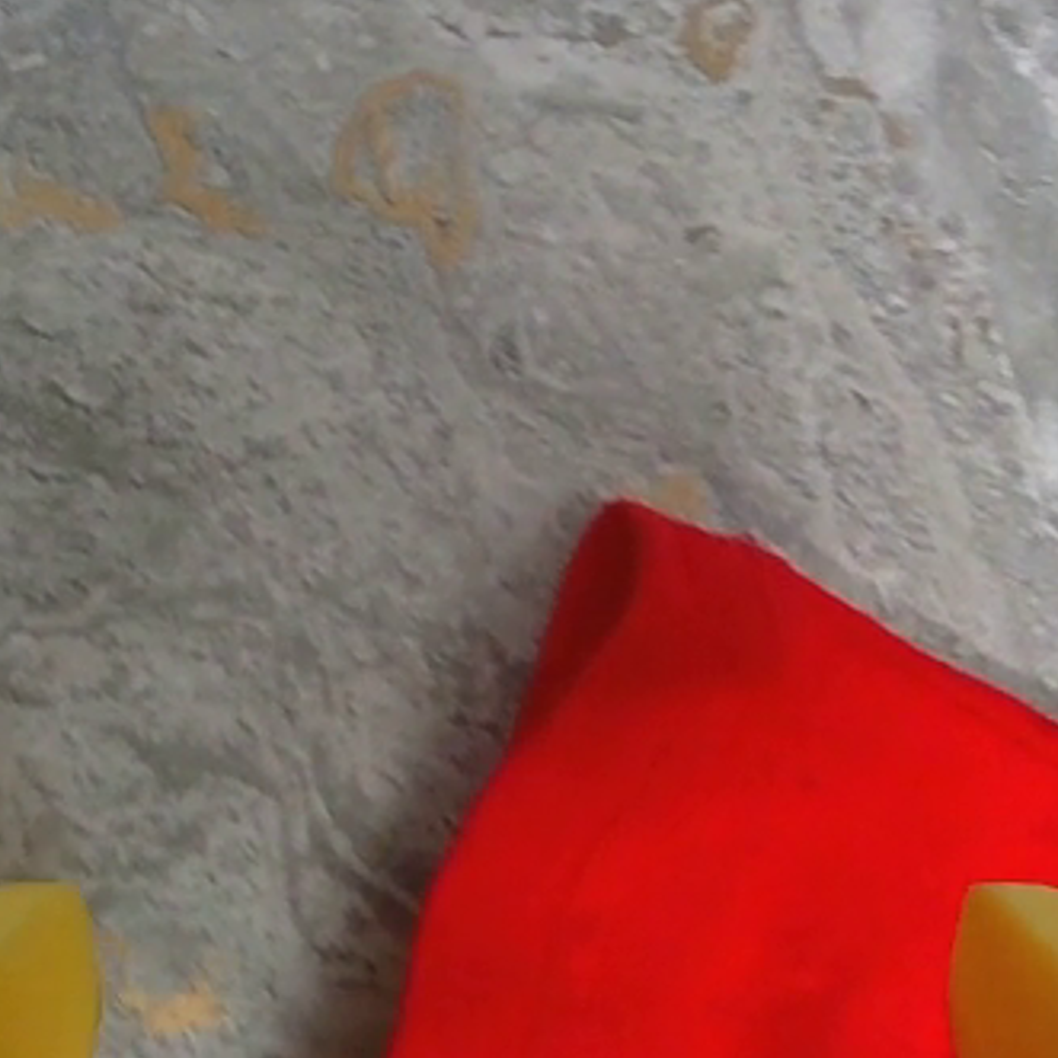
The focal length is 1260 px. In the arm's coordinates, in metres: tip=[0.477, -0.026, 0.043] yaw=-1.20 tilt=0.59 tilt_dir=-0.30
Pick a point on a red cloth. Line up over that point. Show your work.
Red cloth: pixel (676, 1034)
Spot straight below the gripper: (433, 877)
Error right in the picture ≈ 0.024 m
Error up in the picture ≈ -0.017 m
Picture right, in the arm's axes = (cos(yaw), sin(yaw)) = (cos(-1.20), sin(-1.20)) = (0.362, -0.932)
Picture up, in the arm's axes = (-sin(yaw), cos(yaw)) = (0.932, 0.362)
Move = error right * picture right + error up * picture up = 0.024 * (0.362, -0.932) + (-0.017) * (0.932, 0.362) = (-0.007, -0.029) m
New position = tip + move = (0.477, -0.026) + (-0.007, -0.029) = (0.470, -0.055) m
Distance to move = sqrt((-0.007)^2 + (-0.029)^2) = 0.030 m
Lined up already (within 0.02 m)? 0.030 >= 0.02, so no
